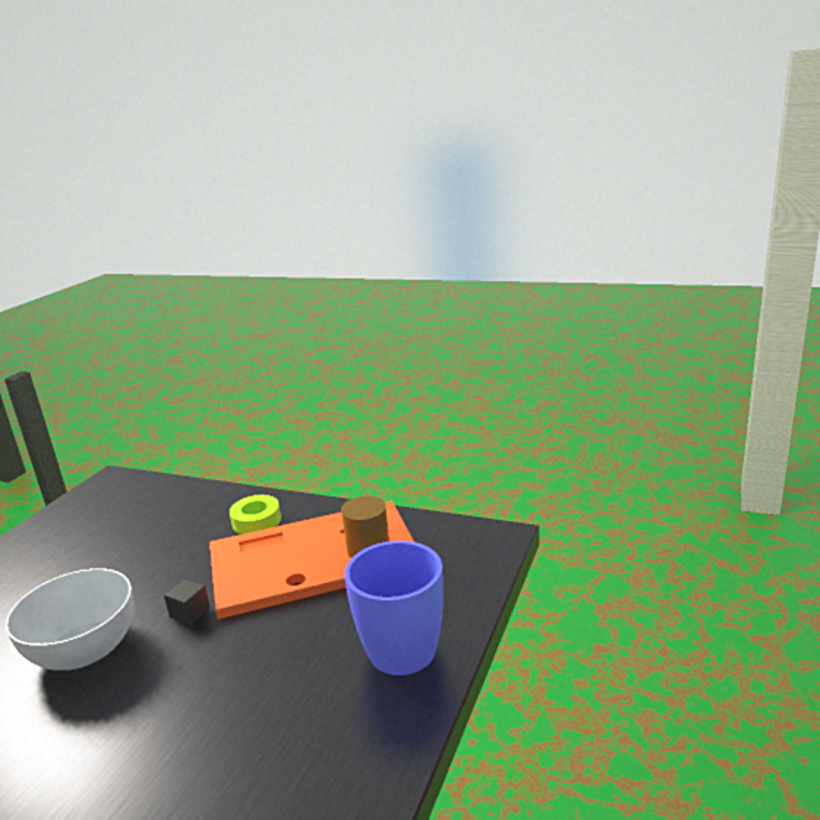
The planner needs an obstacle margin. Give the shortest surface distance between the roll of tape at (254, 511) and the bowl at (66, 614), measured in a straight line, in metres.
0.162
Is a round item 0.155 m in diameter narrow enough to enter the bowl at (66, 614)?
No.
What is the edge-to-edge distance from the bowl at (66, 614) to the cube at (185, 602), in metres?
0.028
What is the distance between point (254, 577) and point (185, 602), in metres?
0.079
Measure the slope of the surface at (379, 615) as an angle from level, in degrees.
88
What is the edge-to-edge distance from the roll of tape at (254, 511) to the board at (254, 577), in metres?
0.012
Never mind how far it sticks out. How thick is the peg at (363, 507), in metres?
0.047
